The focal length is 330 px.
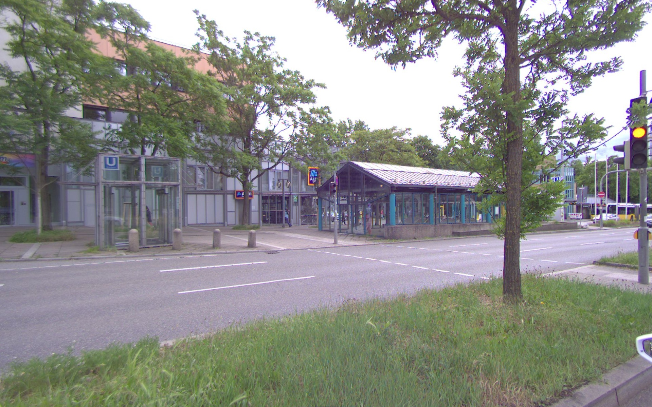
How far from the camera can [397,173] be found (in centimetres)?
2113

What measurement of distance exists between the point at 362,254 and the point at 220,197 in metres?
20.9

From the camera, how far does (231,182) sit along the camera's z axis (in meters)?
29.9

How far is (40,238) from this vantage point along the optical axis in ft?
47.8

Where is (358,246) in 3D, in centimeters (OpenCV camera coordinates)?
(129, 168, 1436)

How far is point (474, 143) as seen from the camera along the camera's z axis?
17.9 feet

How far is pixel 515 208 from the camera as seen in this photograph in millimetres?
4296

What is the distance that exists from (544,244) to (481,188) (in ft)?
40.1

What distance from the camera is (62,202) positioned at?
22.8 m

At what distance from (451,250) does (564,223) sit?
24.0 m

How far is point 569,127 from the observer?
4.57 metres

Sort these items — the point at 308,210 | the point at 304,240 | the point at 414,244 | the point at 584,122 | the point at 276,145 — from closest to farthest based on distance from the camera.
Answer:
the point at 584,122 → the point at 414,244 → the point at 304,240 → the point at 276,145 → the point at 308,210

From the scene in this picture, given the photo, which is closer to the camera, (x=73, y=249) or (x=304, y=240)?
(x=73, y=249)

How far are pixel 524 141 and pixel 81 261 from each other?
39.4 ft

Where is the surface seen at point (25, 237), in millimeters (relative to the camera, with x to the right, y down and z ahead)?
(-13118, 1313, 14467)

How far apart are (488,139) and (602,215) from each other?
46737 millimetres

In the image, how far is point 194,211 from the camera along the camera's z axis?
28.0m

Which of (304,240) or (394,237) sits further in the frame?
(394,237)

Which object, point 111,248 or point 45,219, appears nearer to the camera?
point 111,248

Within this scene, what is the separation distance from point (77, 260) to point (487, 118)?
1192cm

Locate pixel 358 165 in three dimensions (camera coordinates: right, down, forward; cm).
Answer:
(183, -246, 2076)

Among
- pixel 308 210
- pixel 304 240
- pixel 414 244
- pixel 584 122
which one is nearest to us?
pixel 584 122

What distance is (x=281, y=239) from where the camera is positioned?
16490 millimetres
